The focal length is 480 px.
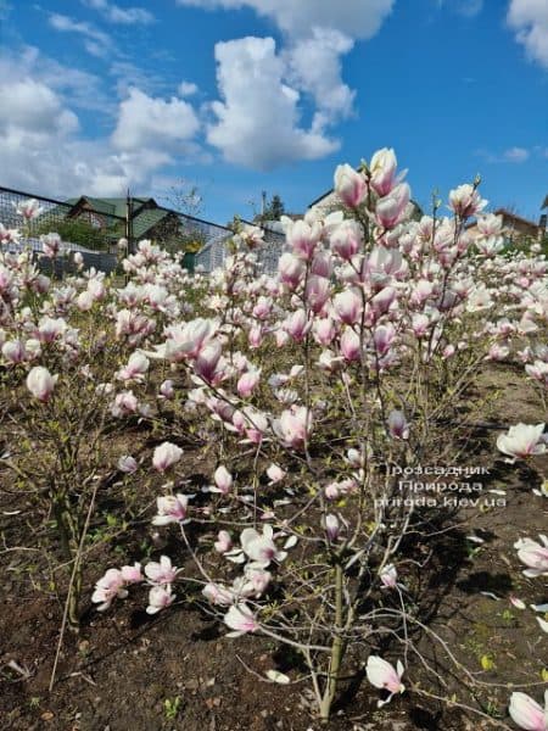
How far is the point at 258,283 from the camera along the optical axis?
3.32 metres

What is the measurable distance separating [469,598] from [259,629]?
0.93 m

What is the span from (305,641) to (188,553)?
673 mm

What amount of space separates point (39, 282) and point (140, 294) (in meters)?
0.67

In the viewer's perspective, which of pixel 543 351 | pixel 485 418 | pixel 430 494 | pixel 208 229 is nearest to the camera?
pixel 543 351

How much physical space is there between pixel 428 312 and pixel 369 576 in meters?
1.09

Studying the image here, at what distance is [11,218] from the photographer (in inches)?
337

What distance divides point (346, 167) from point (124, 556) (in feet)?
5.89

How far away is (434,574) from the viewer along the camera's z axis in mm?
1958

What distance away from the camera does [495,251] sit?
1.94 meters

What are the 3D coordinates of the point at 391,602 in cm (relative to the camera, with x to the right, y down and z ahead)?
(45, 91, 183)

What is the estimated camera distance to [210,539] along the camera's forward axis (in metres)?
2.19

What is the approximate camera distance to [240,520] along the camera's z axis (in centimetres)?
228

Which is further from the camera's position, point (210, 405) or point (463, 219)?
point (210, 405)

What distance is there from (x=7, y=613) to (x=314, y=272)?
1640mm

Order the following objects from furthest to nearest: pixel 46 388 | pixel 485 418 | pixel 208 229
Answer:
pixel 208 229 → pixel 485 418 → pixel 46 388

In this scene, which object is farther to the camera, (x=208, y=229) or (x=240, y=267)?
(x=208, y=229)

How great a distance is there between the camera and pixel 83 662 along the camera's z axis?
60.7 inches

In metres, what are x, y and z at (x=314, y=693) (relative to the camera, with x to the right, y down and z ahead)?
(0.12, 0.99, 1.43)

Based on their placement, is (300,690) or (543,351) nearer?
(300,690)

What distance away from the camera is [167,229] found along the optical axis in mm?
14469

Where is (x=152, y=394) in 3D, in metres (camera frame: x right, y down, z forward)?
(-1.02, 0.24, 4.00)

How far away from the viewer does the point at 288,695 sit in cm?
144
